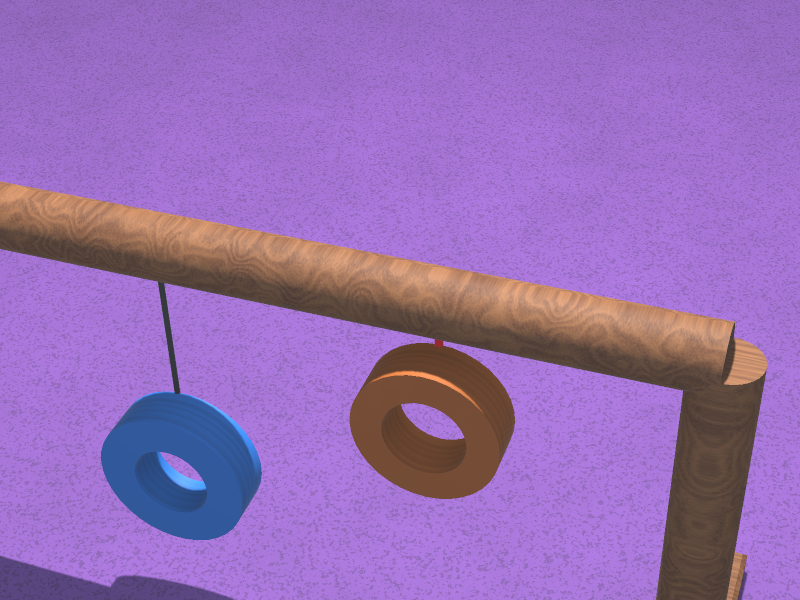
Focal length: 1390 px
**Has the surface at (167, 327) got more than 10in of space between it and the camera? Reply YES or NO.**
YES.

**how far past the surface at (147, 378) is the surface at (339, 118), depth-wise
I need it in inches.**
About 8.7in.

**Find the distance between the surface at (265, 500) and the camera. I need it in inches.**
About 25.7in.

**Depth of the surface at (737, 428) from the viewer? I need it in inches.**
About 17.8in.

**What's the depth of the surface at (565, 359) in this frame? I need it in inches.**
About 18.1in.

**How far is the surface at (95, 14) from where the picture was taken? I need it in inches.**
About 43.0in.

